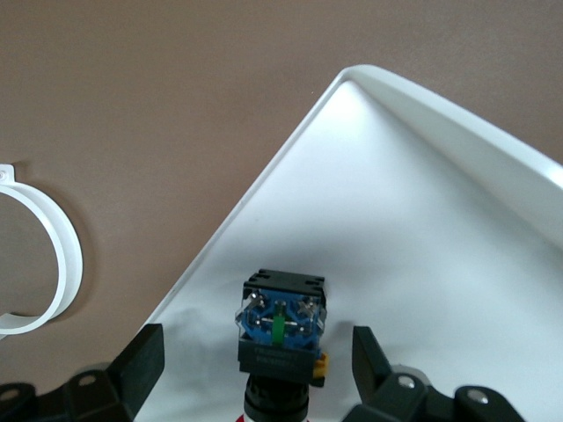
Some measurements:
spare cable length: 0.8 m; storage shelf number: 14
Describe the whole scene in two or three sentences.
A white tray with raised edges sits on a plain brown surface, with part of a white ring-shaped piece lying to its left. Between two black gripper fingers at the bottom is a small device with a black and see-through blue body. It also has a green part in the middle and an orange-yellow piece on one side.
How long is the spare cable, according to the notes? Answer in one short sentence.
The spare cable is 0.8 m long.
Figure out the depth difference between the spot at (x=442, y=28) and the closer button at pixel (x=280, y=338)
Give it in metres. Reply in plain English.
0.129 m, approximately.
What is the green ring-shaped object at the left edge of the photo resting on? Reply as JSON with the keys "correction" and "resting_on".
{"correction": "The ring-shaped object is white, not green", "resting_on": "brown surface"}
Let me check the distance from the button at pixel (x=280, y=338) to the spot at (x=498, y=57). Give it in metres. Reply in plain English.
Roughly 0.275 m.
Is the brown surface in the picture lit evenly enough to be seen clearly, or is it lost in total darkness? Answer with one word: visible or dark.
Visible
